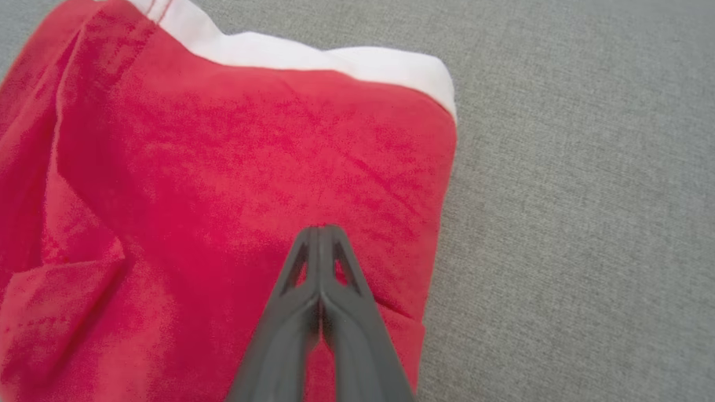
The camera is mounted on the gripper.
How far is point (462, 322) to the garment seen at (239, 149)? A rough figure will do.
Straight line: 11 cm.
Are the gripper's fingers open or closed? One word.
Closed
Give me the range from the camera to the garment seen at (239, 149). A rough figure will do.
I'd say 14 cm.
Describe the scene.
A piece of red fabric with a white band along its top edge lies on a grey, textured surface. It looks like a garment and has some creases and folds. A dark grey two-fingered gripper reaches in over it from the bottom of the view.
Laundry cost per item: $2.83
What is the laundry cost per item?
$2.83 per item
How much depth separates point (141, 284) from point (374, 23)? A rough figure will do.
8 cm more distance.
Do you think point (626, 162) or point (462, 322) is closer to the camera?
Closer: point (462, 322)
